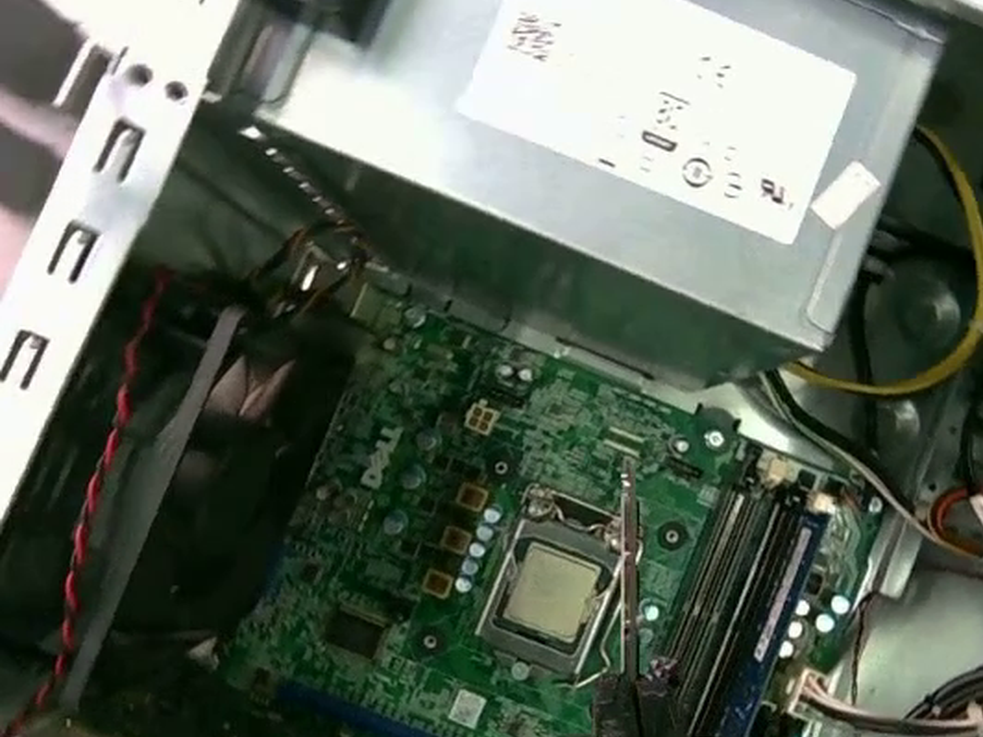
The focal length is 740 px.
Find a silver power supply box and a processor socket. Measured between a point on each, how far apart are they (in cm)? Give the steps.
Silver power supply box: at (610, 169), depth ≈ 15.9 cm
Processor socket: at (546, 593), depth ≈ 28.9 cm
Difference in the image plane ≈ 12.5 cm
Depth difference = 28.9 − 15.9 = 13.0 cm
Distance = √(difference in the image plane² + depth difference²) = √(12.5² + 13.0²) = 18.0 cm
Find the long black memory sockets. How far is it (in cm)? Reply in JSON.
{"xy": [723, 573], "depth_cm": 29.3}
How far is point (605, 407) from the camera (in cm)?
29.9
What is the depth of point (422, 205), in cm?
17.3
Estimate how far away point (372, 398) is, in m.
0.294
